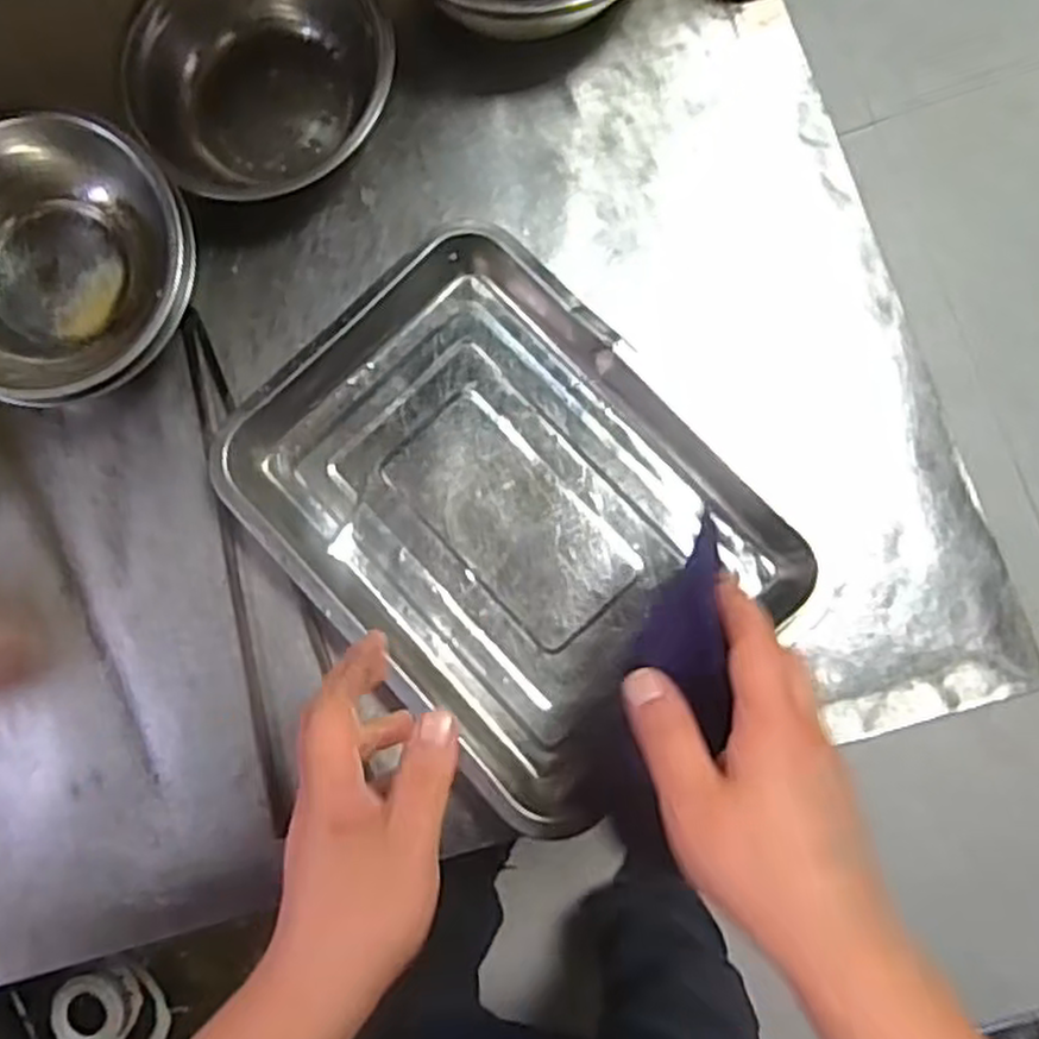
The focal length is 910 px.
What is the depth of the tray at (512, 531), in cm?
59.0
